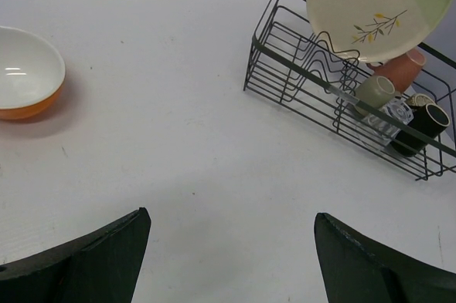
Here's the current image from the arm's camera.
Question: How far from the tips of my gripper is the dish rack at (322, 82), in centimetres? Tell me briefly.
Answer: The distance from the fingertips to the dish rack at (322, 82) is 32.3 cm.

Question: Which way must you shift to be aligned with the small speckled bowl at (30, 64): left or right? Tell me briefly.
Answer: To line up with the small speckled bowl at (30, 64), the gripper must shift left.

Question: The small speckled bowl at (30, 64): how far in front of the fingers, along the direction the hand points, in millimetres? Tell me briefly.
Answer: The axial distance from the jaws to the small speckled bowl at (30, 64) is 254 mm.

